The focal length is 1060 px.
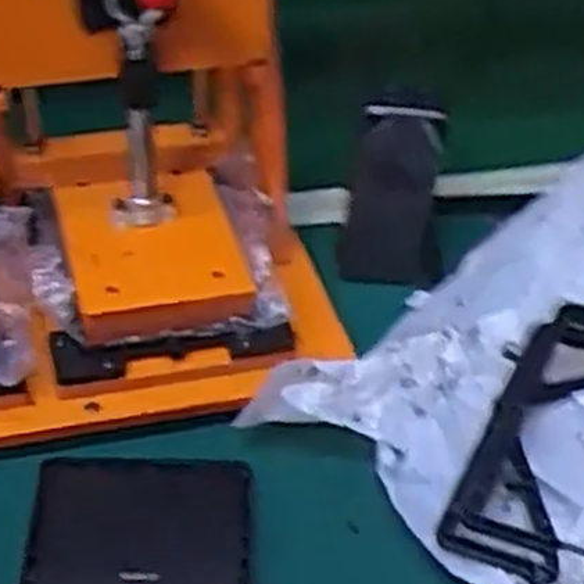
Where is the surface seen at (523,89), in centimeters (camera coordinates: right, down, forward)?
(31.1, -27.1, 150.1)

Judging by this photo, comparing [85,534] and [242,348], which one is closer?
[85,534]

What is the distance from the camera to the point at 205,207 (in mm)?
692

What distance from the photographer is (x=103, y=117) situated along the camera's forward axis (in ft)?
2.432

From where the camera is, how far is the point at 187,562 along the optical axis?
1.759 feet

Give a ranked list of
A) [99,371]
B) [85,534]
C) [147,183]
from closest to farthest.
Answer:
1. [85,534]
2. [99,371]
3. [147,183]

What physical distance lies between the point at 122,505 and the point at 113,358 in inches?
3.70

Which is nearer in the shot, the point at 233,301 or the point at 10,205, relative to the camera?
the point at 233,301

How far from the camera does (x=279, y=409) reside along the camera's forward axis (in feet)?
1.986

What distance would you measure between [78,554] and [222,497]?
0.278 feet

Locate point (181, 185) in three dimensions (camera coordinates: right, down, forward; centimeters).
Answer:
(-7.4, -7.0, 71.3)

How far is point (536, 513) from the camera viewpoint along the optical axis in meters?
0.577

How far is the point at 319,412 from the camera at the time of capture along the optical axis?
608mm

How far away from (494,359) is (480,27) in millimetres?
866

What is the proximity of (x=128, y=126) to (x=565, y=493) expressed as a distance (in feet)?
1.251

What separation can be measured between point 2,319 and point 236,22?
0.222 meters

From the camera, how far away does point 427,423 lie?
618 mm

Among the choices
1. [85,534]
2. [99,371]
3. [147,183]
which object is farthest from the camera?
[147,183]

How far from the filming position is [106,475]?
1.895 feet

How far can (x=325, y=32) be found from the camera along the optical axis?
1.457 m

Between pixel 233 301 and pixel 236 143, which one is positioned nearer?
pixel 233 301

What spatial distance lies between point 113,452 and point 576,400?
26.7 centimetres

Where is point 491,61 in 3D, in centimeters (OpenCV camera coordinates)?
(26.2, -30.1, 146.7)
